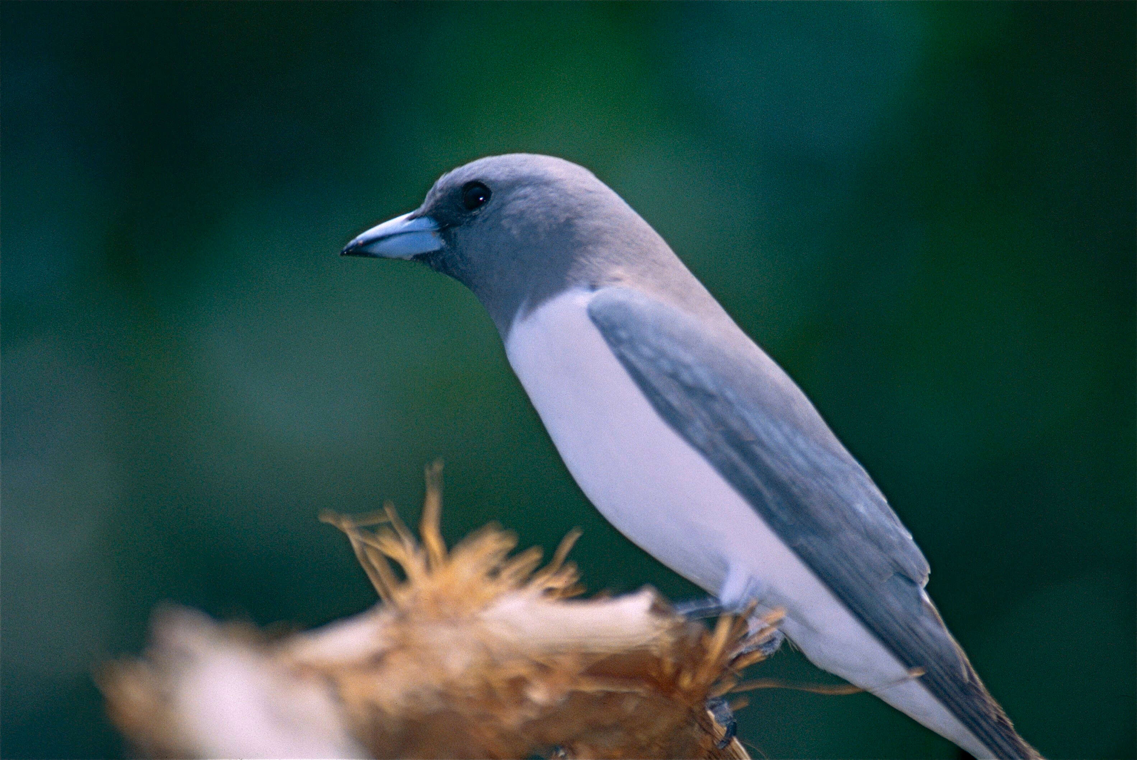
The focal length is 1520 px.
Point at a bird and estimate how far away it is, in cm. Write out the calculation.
Pixel: (694, 432)
Opposite edges: (449, 176), (1006, 755)
Size in pixels = sqrt((1006 - 449)**2 + (755 - 176)**2) = 803 px
True size ~ 15.5 cm
Distance from the camera = focal length * true size / size in pixels = 1520 * 15.5 / 803 = 29.3 cm
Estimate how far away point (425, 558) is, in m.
0.24
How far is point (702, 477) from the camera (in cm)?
28.7
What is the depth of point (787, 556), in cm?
28.7
